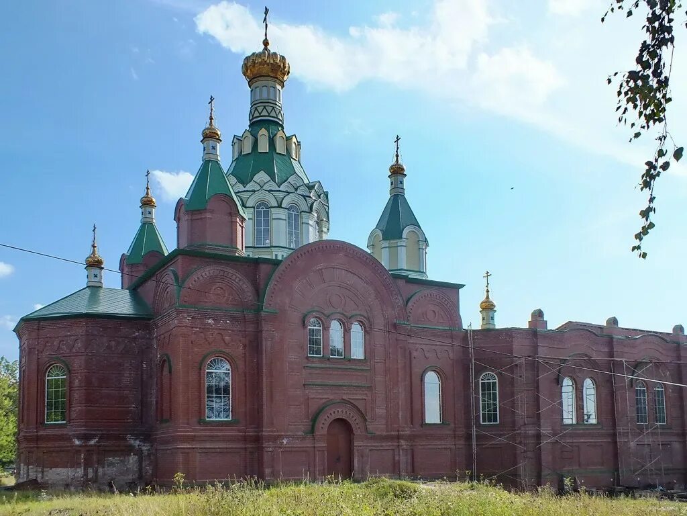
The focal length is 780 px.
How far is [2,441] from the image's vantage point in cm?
4009

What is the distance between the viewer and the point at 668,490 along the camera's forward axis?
1064 inches

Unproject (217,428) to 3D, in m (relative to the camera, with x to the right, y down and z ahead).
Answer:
(-3.45, 4.65, 21.25)

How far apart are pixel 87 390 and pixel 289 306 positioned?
6388 millimetres

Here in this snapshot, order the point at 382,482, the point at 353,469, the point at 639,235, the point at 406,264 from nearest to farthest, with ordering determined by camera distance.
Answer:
the point at 639,235
the point at 382,482
the point at 353,469
the point at 406,264

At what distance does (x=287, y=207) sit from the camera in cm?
2658

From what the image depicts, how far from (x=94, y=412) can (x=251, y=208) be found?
8.36 meters

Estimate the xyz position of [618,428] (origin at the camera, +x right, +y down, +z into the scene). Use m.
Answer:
(9.77, 6.07, 27.72)

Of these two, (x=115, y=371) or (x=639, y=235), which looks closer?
(x=639, y=235)

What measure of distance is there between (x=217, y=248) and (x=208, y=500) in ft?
38.4

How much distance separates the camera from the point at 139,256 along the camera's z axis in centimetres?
3031

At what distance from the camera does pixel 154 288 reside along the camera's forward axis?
24.0m

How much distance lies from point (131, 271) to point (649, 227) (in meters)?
25.8

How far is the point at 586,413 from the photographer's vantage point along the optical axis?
2758 centimetres

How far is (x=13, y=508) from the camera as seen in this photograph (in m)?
14.8

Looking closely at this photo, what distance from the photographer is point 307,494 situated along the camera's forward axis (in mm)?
14547

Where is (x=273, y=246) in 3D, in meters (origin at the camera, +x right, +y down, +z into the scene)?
(-2.35, -0.39, 26.12)

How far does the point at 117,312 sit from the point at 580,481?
16032 mm

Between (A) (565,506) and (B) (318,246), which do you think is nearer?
(A) (565,506)

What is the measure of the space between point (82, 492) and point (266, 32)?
17.2m

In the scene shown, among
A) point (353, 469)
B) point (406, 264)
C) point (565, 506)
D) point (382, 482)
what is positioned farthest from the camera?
point (406, 264)

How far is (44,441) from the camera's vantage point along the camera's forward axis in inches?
894
